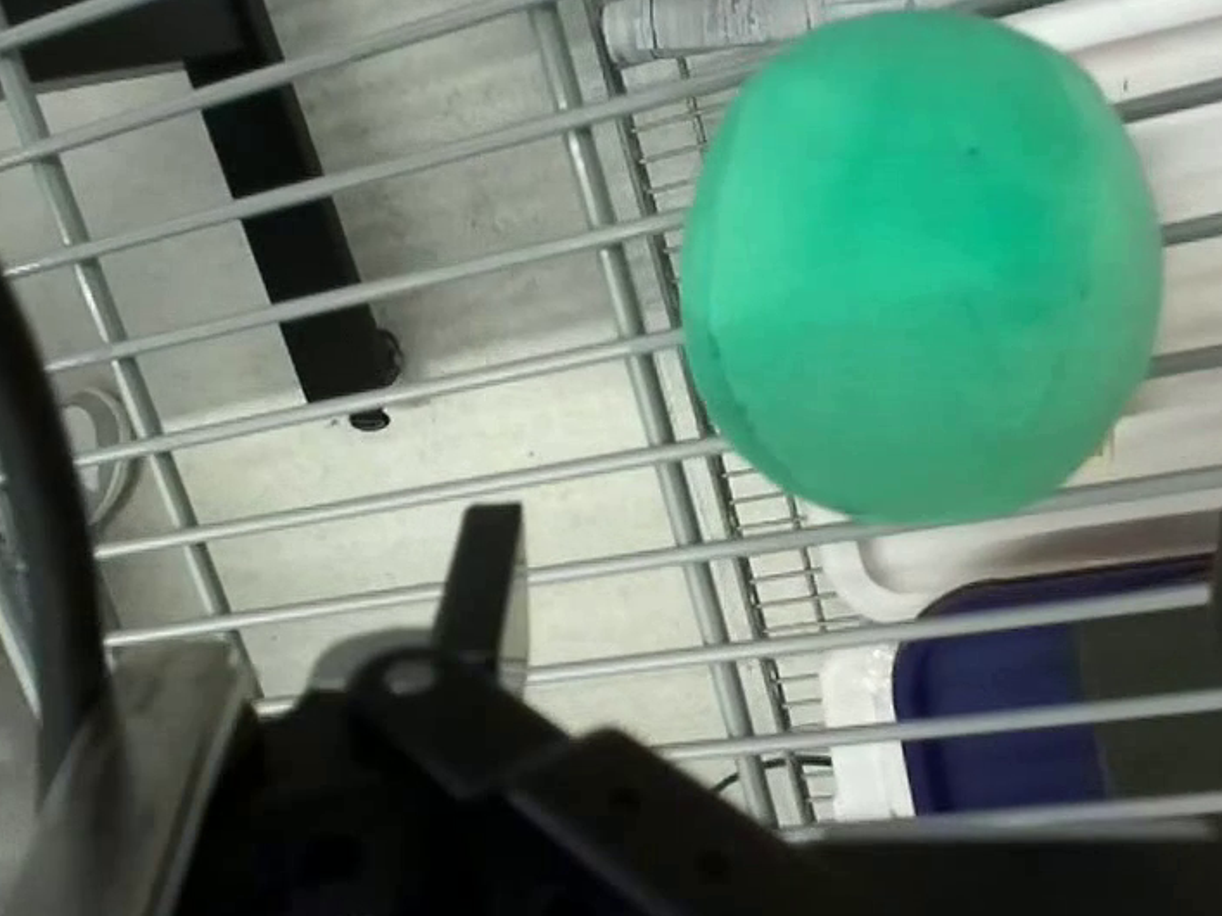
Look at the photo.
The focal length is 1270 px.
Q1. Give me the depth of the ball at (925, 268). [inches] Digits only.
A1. 6.1

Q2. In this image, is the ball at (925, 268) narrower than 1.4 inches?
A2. No

